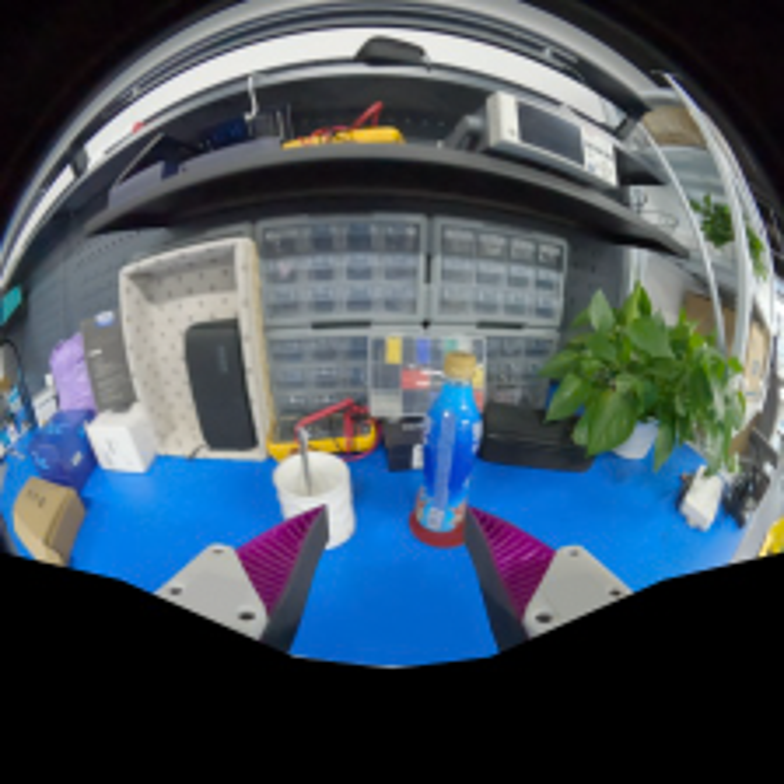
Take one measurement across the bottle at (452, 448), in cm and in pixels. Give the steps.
Actual size ≈ 5.0 cm
Edge pixels: (425, 444), (473, 452)
Size in the image = sqrt((473 - 425)^2 + (452 - 444)^2) = 49 px
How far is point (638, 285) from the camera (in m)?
0.413
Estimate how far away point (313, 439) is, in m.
0.467
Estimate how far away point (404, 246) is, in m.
0.451
